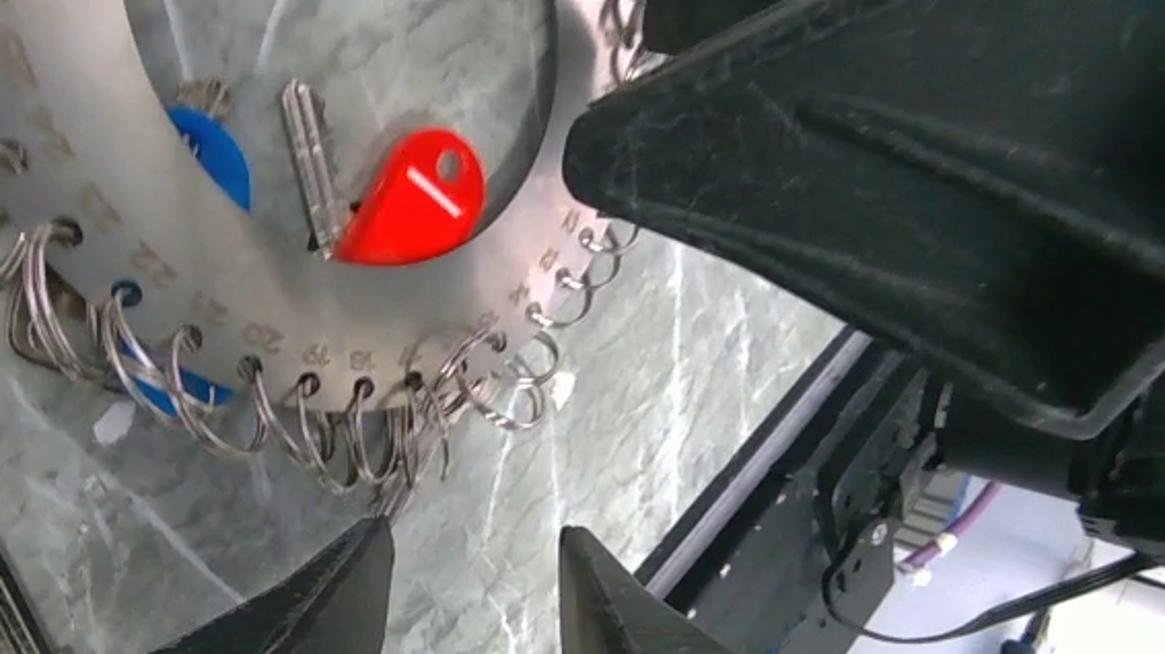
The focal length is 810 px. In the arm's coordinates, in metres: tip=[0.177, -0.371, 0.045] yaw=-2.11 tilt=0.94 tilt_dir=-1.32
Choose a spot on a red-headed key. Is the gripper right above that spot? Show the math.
Red-headed key: at (420, 210)
Going straight down, the gripper lands at: (372, 495)
Offset right in the picture ~ 0.006 m
Offset up in the picture ~ 0.058 m
Picture right, in the arm's axes = (cos(yaw), sin(yaw)) = (cos(-2.11), sin(-2.11)) = (-0.513, -0.858)
Picture up, in the arm's axes = (-sin(yaw), cos(yaw)) = (0.858, -0.513)
Move = offset right * picture right + offset up * picture up = 0.006 * (-0.513, -0.858) + 0.058 * (0.858, -0.513) = (0.047, -0.035) m
Goal = tip + move = (0.177, -0.371) + (0.047, -0.035) = (0.224, -0.406) m
Distance to move = sqrt(0.047**2 + (-0.035)**2) = 0.059 m
Lined up (within 0.02 m)? 0.059 >= 0.02, so no
